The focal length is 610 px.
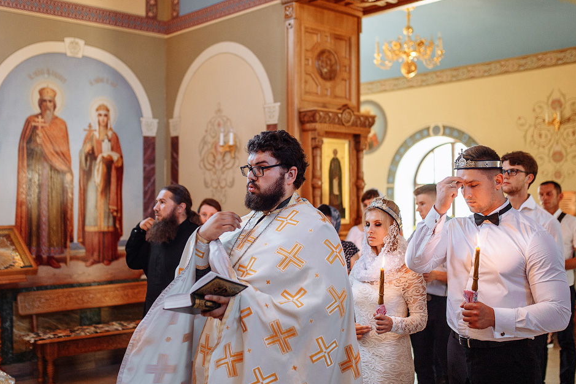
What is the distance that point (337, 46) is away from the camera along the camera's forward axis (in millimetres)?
6294

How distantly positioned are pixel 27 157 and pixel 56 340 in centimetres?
194

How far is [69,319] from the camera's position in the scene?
21.7 feet

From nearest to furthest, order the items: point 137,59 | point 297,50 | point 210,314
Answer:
point 210,314 < point 297,50 < point 137,59

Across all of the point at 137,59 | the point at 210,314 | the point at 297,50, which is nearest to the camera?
the point at 210,314

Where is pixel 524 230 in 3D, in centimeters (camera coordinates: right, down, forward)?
(107, 17, 284)

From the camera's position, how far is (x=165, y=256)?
175 inches

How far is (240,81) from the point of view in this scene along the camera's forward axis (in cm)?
658

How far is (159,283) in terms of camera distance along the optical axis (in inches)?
174

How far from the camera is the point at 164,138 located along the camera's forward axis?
752cm

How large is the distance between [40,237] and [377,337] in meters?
4.35

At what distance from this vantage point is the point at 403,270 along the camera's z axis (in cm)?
360

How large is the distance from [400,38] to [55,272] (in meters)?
6.44

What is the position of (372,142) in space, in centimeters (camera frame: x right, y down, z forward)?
(182, -108, 1327)

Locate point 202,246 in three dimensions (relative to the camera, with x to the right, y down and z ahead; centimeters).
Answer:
(-40, 26, 288)

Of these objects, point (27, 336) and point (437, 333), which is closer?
point (437, 333)

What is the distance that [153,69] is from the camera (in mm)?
7410

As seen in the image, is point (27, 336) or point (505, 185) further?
point (27, 336)

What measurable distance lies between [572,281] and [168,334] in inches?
176

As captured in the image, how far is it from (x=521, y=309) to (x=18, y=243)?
4.97m

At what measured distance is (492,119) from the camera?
1120cm

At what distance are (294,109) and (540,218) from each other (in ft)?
7.89

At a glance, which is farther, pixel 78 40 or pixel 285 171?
pixel 78 40
